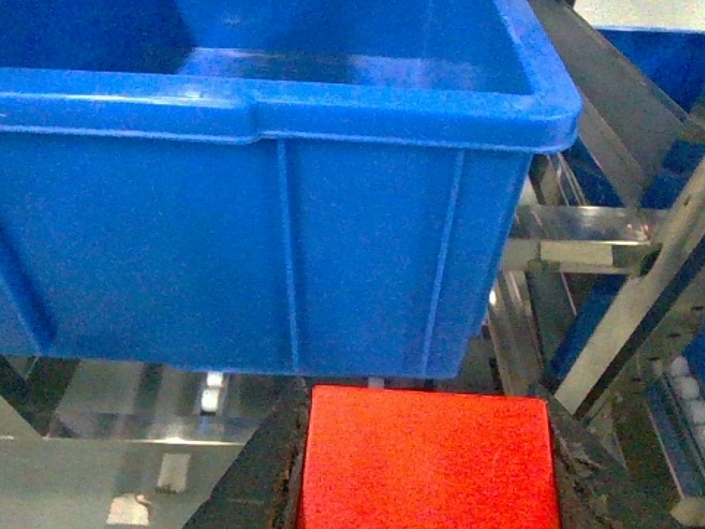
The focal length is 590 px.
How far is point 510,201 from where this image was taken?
23.9cm

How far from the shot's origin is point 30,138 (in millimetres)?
223

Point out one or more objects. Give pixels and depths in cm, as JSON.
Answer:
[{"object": "red block", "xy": [430, 494], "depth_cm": 7.6}]

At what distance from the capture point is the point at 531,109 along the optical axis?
206mm

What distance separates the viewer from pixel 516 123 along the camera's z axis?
8.02 inches

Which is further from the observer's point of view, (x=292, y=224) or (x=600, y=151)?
(x=600, y=151)

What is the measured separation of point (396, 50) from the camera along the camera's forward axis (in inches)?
26.06

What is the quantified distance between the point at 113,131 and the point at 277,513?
0.173 metres

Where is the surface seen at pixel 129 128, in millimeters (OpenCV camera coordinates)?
(-77, -47, 206)

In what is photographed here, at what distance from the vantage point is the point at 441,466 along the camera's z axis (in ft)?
0.258

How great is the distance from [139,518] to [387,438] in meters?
1.002

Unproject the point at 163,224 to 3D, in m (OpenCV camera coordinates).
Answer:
(-0.079, -0.017, 0.250)

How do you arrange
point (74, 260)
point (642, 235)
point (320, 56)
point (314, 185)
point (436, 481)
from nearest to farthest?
point (436, 481)
point (314, 185)
point (74, 260)
point (642, 235)
point (320, 56)

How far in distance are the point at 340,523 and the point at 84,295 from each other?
0.808 ft

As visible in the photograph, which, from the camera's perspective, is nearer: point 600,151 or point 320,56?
point 600,151

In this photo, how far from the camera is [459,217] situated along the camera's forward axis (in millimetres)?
244

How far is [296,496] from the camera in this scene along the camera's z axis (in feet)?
0.257

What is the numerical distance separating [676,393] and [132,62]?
0.765 meters
